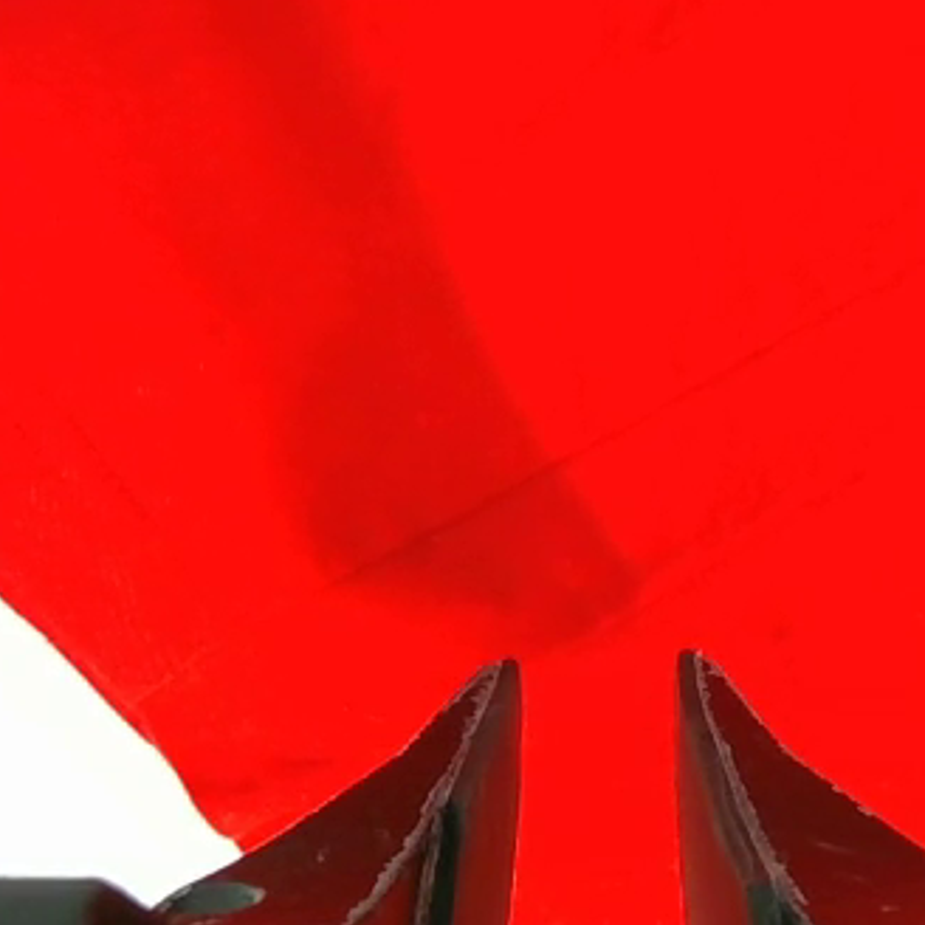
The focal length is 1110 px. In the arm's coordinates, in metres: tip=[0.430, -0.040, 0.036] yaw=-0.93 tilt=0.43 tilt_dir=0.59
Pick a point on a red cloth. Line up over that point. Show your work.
Red cloth: at (923, 294)
Going straight down, the gripper lands at: (591, 605)
Offset right in the image ≈ 0.045 m
Offset up in the image ≈ 0.047 m
Image right, in the arm's axes = (cos(yaw), sin(yaw)) = (cos(-0.93), sin(-0.93)) = (0.598, -0.802)
Image up, in the arm's axes = (-sin(yaw), cos(yaw)) = (0.802, 0.598)
Move = offset right · image right + offset up · image up = 0.045 · (0.598, -0.802) + 0.047 · (0.802, 0.598) = (0.065, -0.008) m
New position = tip + move = (0.430, -0.040) + (0.065, -0.008) = (0.495, -0.048) m
Distance to move = √(0.065² + (-0.008)²) = 0.065 m
Lined up before the move (within 0.02 m)? 0.065 ≥ 0.02, so no
